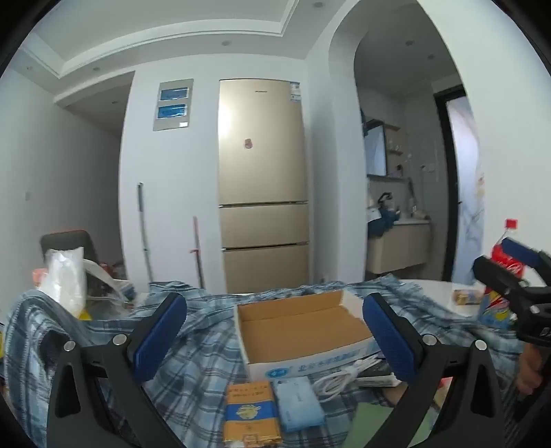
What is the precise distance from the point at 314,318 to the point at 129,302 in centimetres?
39.5

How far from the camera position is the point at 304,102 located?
168.3cm

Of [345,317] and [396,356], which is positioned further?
[345,317]

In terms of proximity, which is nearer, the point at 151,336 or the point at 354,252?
the point at 151,336

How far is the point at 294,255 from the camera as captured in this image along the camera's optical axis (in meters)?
1.281

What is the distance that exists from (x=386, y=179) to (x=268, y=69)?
63.34 inches

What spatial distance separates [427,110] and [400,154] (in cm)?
64.4

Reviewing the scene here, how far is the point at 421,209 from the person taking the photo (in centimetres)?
187.9

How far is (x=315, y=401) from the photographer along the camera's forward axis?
0.171 metres

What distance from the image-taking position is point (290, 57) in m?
1.577

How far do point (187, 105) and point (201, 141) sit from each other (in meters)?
0.381

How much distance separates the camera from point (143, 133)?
1.415 metres

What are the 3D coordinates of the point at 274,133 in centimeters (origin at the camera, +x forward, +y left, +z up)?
(116.8, 0.5, 59.2)

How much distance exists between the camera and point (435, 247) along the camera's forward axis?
1710mm

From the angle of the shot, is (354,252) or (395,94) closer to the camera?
(354,252)

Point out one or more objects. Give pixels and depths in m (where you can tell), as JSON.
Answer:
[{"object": "tall gold refrigerator", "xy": [262, 179], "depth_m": 1.190}, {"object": "white tabletop", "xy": [444, 293], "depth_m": 0.425}, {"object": "coiled white cable", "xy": [344, 375]}, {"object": "clear plastic bag", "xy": [67, 278]}, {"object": "mop handle", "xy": [143, 234], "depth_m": 1.525}, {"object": "pale blue tissue pack", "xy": [299, 403], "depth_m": 0.170}]

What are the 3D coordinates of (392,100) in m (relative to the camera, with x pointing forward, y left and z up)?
(1.849, -1.373, 1.549)

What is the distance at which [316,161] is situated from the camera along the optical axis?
5.519ft
